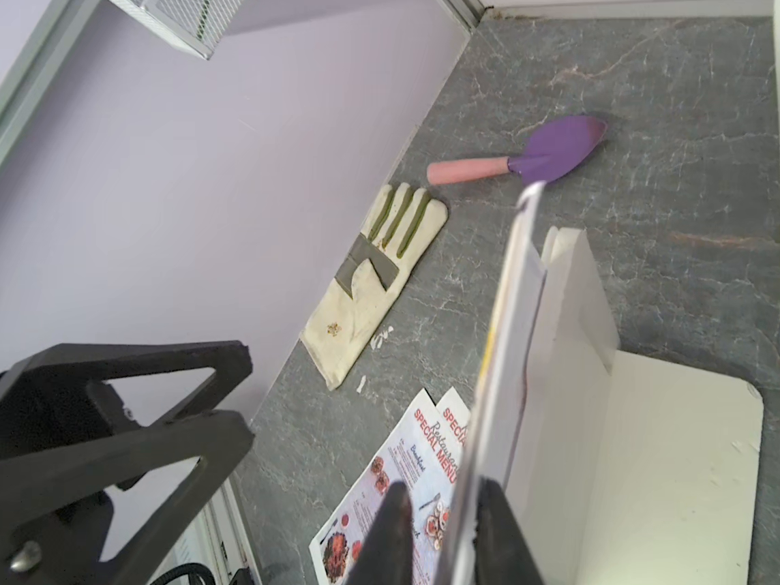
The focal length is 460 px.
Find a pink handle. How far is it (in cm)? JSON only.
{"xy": [459, 169], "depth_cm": 52.7}
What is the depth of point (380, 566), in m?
0.070
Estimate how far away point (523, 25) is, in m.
0.595
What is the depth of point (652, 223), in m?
0.381
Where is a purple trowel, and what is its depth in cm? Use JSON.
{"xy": [564, 140], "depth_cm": 46.7}
